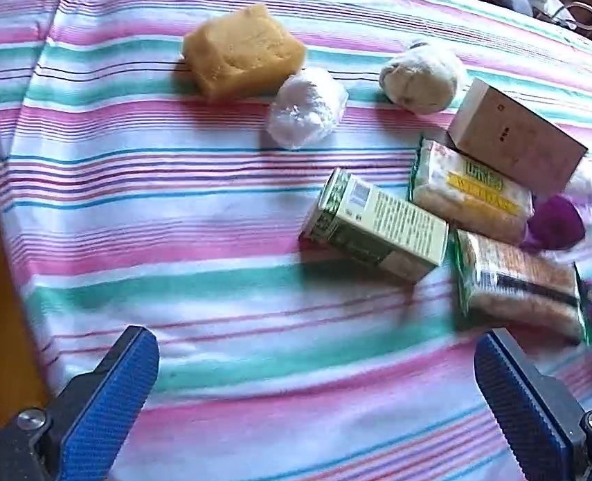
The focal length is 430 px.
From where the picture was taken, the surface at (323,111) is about 23.7 cm away.
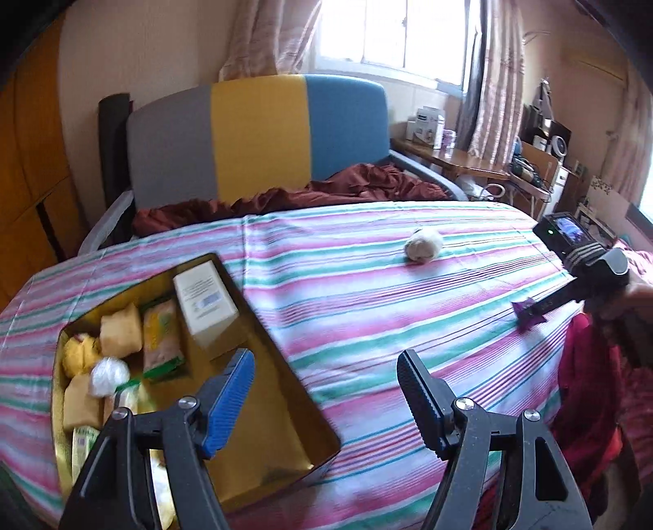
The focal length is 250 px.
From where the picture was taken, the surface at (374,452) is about 18.1 cm away.
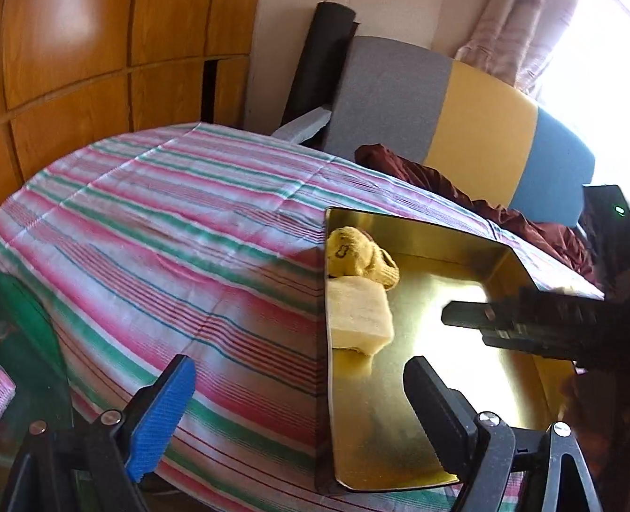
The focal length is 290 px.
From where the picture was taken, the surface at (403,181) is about 57.8 cm away.
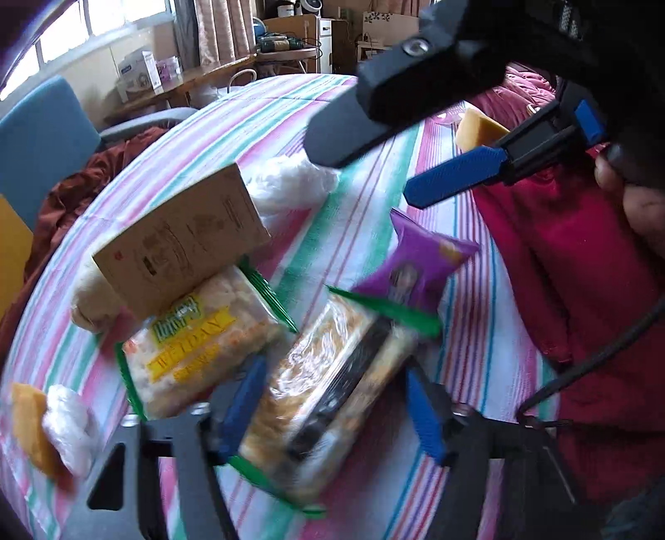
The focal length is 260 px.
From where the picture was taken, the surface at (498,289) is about 14.8 cm away.
